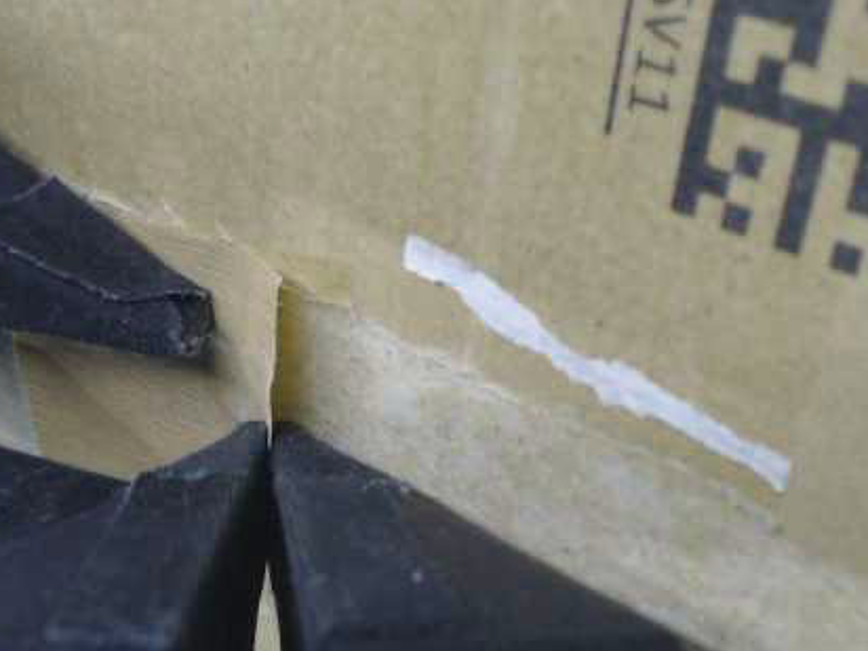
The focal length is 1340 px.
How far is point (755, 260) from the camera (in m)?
0.111
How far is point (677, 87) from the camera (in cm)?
11.1
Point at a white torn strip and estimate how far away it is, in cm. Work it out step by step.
Position in the image: (582, 365)
Opposite edges: (402, 250), (786, 485)
Size in the image = sqrt((786 - 402)^2 + (485 - 250)^2) = 450 px
Real size ≈ 4.5 cm
Depth = focal length * real size / size in the image = 1340 * 4.5 / 450 = 13.4 cm
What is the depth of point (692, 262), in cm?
11.5
